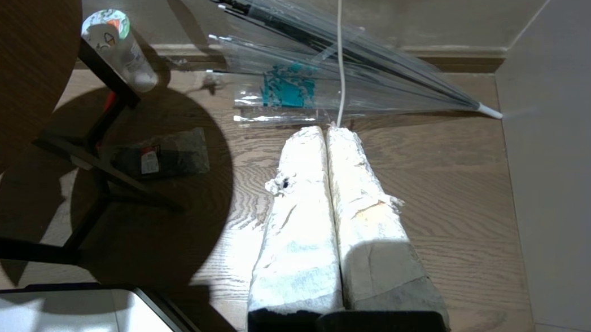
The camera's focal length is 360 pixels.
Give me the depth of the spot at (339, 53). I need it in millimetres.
about 633 mm
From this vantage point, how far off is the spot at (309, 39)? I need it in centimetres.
about 65 cm
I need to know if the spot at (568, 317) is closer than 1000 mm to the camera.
yep
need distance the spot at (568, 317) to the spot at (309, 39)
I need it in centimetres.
about 64 cm
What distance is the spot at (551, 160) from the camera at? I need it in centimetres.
about 63 cm
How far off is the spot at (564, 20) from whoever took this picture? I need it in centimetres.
about 60 cm
